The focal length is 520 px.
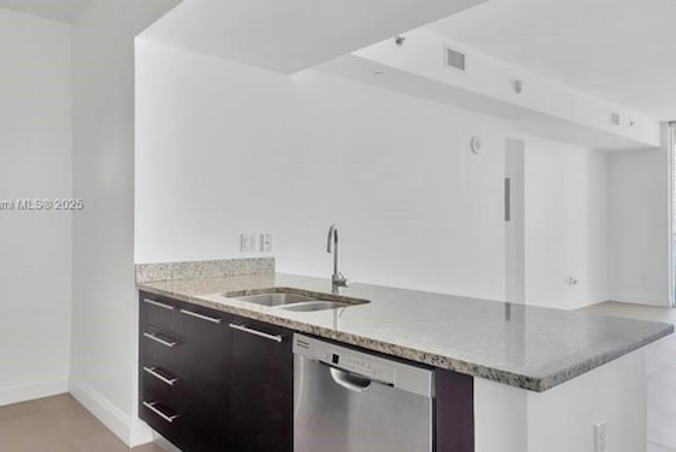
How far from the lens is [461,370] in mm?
1272

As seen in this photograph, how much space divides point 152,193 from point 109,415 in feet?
4.38

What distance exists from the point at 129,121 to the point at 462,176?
3.15m

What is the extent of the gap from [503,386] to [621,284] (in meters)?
7.72

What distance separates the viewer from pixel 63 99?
3736mm

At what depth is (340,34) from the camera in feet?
9.03

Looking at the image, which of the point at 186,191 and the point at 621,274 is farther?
the point at 621,274

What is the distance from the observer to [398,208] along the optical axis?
4.37 m

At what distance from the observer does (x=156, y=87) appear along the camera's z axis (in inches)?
114

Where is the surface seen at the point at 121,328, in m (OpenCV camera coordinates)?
(-1.23, 0.58, 3.02)

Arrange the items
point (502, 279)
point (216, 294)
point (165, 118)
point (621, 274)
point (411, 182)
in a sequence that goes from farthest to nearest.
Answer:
point (621, 274) > point (502, 279) > point (411, 182) > point (165, 118) > point (216, 294)

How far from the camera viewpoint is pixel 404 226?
442 centimetres

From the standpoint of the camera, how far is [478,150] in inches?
202

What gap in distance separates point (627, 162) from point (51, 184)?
7.57 metres

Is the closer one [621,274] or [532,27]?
[532,27]

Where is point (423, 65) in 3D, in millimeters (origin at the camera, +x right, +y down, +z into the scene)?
(626, -1177, 3769)

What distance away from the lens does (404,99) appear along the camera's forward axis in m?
4.41

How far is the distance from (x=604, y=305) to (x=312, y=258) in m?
5.67

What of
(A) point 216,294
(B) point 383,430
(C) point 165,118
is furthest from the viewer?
(C) point 165,118

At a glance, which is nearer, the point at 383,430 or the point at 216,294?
the point at 383,430

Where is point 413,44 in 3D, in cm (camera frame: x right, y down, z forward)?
(54, -131, 369)

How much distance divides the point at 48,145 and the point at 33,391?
1.69 metres

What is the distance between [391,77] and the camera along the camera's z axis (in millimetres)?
3806
